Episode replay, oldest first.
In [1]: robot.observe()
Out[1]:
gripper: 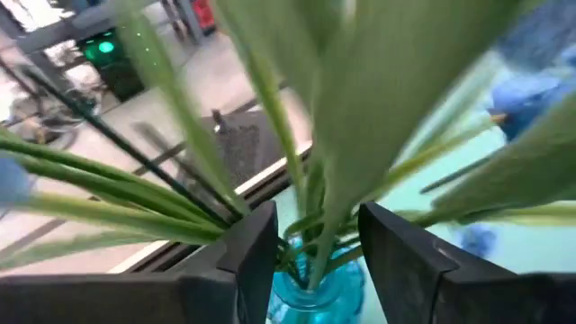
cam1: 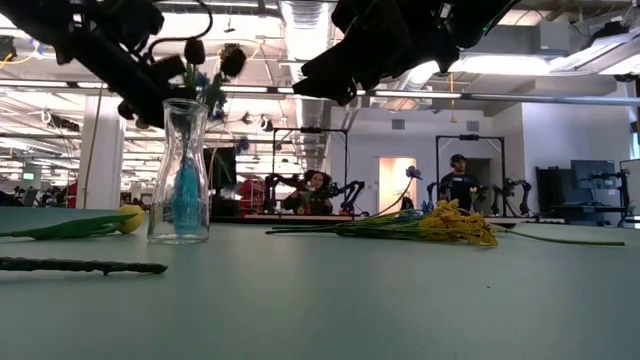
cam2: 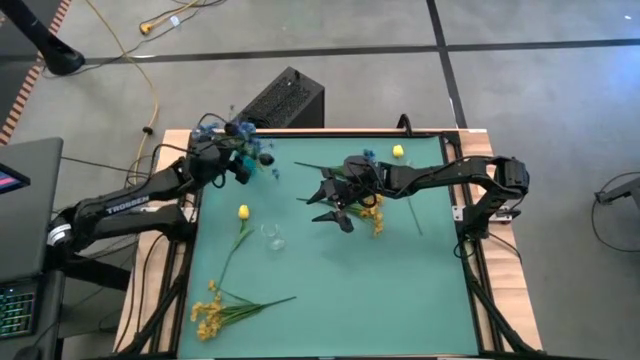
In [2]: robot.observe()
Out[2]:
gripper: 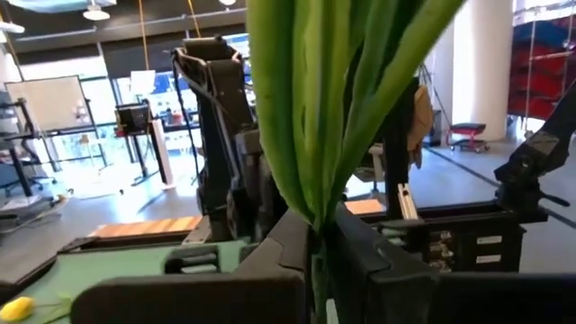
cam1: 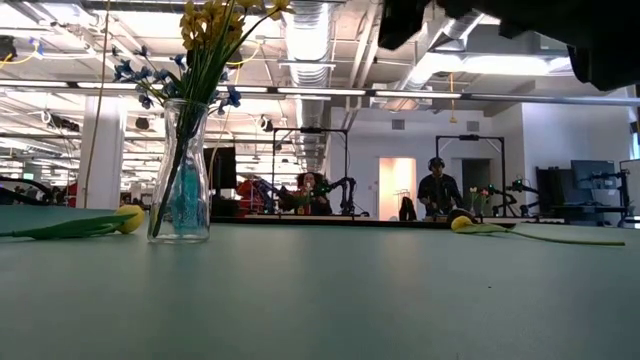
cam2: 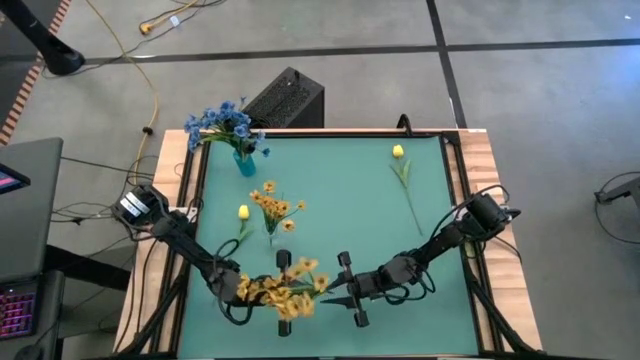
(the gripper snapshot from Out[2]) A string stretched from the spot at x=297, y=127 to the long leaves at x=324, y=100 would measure 1 cm.
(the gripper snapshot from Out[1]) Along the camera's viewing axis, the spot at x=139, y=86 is 225 cm out.
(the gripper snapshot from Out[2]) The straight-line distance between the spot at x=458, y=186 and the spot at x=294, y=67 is 317 cm.
